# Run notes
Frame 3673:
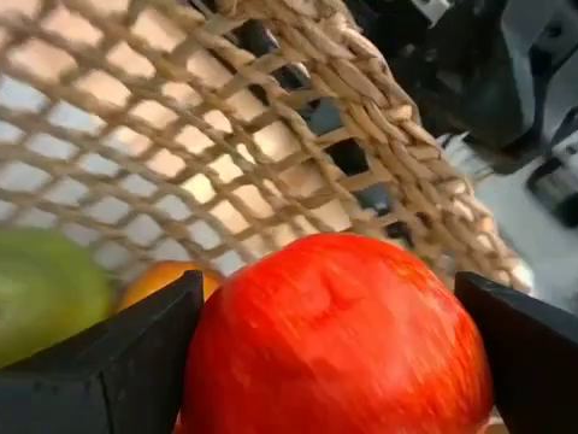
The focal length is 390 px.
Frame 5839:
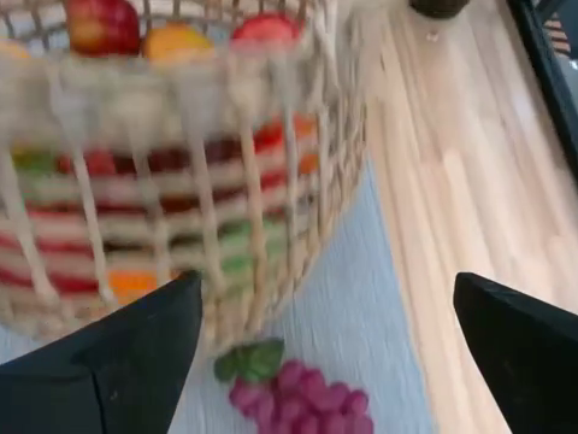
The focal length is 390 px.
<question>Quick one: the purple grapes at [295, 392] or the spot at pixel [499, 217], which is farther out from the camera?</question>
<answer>the spot at pixel [499, 217]</answer>
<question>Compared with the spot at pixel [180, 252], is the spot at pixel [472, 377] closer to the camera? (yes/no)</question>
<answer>no</answer>
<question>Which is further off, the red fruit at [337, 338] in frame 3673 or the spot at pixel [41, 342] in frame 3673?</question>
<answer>the spot at pixel [41, 342] in frame 3673</answer>
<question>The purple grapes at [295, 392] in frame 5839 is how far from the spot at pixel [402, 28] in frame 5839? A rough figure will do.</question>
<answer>17 inches</answer>
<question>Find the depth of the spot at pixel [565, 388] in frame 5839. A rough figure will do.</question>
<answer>3 inches</answer>
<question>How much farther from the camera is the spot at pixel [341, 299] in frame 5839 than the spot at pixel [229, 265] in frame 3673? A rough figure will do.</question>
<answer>4 inches</answer>
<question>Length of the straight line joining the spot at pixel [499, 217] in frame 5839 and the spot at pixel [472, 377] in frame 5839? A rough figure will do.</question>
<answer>7 inches</answer>
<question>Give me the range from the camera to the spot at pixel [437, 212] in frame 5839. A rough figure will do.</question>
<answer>16 inches</answer>
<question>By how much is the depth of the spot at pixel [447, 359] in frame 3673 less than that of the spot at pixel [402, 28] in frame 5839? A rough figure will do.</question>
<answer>16 inches</answer>
